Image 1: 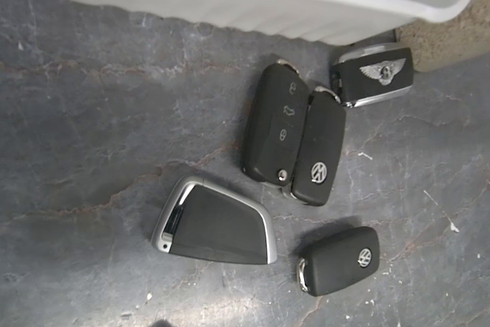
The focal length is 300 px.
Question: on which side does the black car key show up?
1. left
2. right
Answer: 2

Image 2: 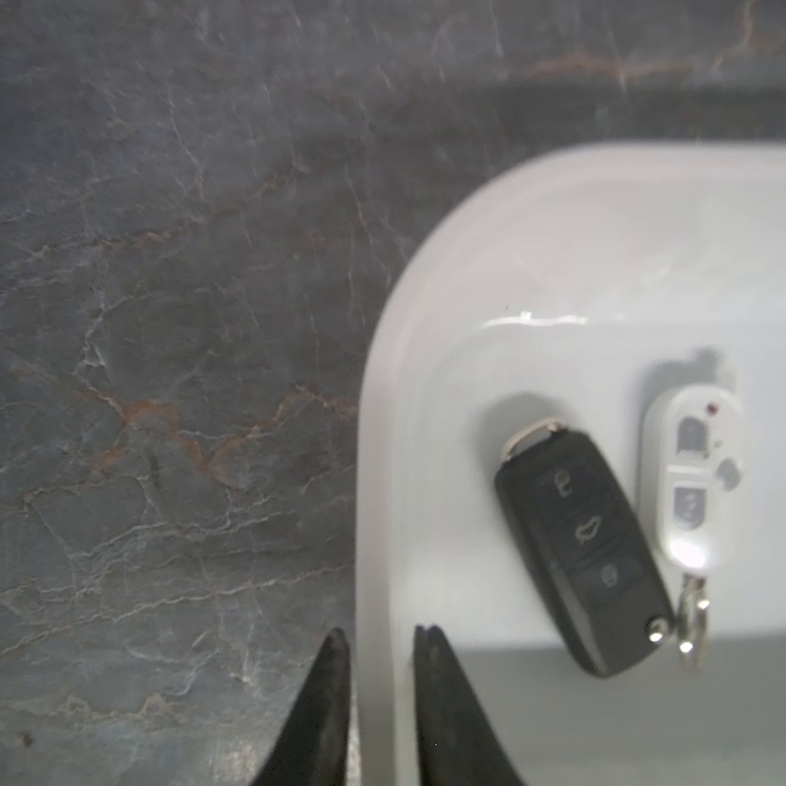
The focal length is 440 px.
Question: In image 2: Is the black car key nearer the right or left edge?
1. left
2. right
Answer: 2

